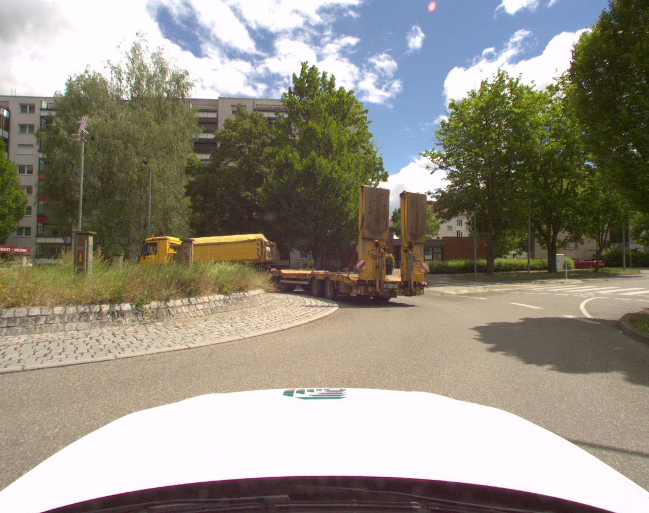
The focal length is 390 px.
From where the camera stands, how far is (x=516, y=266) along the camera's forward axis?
39.4m

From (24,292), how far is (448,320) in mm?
8550

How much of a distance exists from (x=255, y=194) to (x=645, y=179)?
22.0 m

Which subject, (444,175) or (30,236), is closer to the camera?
(444,175)

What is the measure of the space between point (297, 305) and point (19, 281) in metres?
6.12

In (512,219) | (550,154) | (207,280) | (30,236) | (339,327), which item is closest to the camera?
(339,327)

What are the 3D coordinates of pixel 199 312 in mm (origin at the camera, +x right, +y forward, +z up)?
(-2701, 8230, -1187)

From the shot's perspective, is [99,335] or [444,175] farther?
[444,175]

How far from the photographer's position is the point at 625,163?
9327 millimetres

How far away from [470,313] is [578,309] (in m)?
3.83

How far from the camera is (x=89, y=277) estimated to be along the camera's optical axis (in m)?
8.46

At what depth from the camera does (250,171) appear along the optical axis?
30072 millimetres

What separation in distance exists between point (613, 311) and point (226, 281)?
1073cm

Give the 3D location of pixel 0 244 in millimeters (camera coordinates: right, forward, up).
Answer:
(-19144, 21890, 687)

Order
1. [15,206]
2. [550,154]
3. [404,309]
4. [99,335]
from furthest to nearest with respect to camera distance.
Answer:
1. [550,154]
2. [15,206]
3. [404,309]
4. [99,335]

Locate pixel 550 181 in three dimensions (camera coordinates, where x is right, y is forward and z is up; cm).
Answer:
(2156, 3766, 717)

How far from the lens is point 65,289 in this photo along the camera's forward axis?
6.82 meters

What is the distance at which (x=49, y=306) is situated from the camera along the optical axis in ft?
21.5

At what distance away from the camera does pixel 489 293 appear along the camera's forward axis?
17.9 meters

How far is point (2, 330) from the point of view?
6088mm

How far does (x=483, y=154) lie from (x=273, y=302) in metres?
25.0

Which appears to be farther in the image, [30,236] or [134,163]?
[30,236]

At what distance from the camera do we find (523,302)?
44.2 feet
